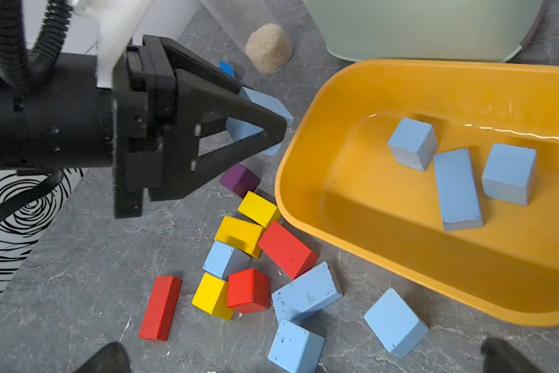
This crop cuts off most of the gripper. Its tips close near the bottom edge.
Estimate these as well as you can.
Operator: How far in front of the tool tip does the yellow tray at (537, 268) sit along the gripper's axis, ignoring sideways offset?
Robot: About 13.0 cm.
Operator: How far in front of the tool tip does the blue cube at (295, 351) sit along the gripper's axis, ignoring sideways offset?
Robot: About 12.3 cm.
Operator: Do you need to move left to be aligned with the yellow tray?
Robot: No.
Operator: distance left right from fingers to the blue cube at (295, 351)?
Robot: Left: 0.8 cm.
